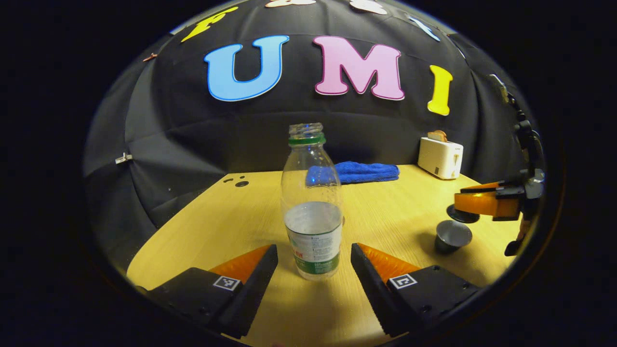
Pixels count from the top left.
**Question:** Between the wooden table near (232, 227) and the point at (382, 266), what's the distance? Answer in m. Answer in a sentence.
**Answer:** The vector from the wooden table near (232, 227) to the point at (382, 266) has a length of 0.326 meters.

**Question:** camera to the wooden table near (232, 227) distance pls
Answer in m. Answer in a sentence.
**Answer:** From the viewpoint of this photo, the wooden table near (232, 227) is 0.310 meters away.

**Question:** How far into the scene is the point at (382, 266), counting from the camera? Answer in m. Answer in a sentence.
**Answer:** From where the picture was taken, the point at (382, 266) is about 0.095 meters away.

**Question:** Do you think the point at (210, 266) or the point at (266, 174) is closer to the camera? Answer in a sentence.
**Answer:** In this photo, of the point at (210, 266) and the point at (266, 174), the one closer to the camera is the point at (210, 266).

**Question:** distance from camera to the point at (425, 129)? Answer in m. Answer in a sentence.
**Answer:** Seen from the camera, the point at (425, 129) lies at a depth of 0.536 meters.

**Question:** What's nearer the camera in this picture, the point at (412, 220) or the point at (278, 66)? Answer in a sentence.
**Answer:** For the point at (412, 220) versus the point at (278, 66), closer to the camera is the point at (412, 220).

